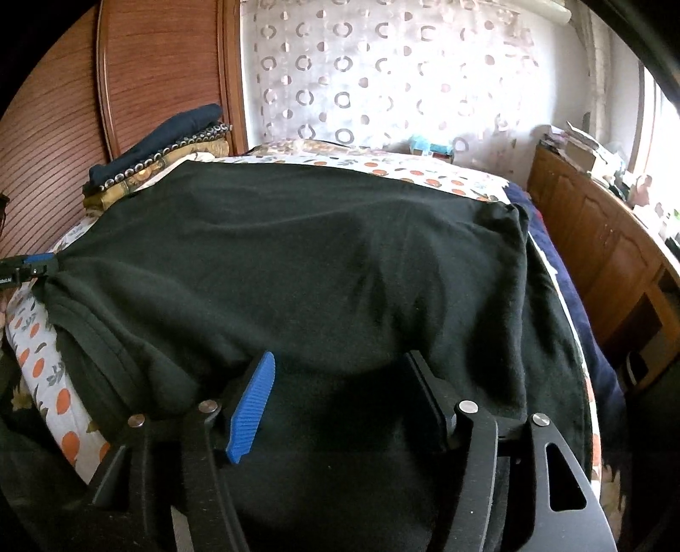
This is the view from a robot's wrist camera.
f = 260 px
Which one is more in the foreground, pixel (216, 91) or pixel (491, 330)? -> Pixel (491, 330)
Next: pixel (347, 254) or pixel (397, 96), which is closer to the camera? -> Pixel (347, 254)
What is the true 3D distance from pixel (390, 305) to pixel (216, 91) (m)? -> Roughly 1.341m
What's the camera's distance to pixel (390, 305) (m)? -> Roughly 0.143m
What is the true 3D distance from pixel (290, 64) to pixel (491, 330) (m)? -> Roughly 2.290m
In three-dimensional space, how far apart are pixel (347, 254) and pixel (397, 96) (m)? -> Roughly 2.064m
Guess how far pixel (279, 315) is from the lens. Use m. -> Roughly 0.140m
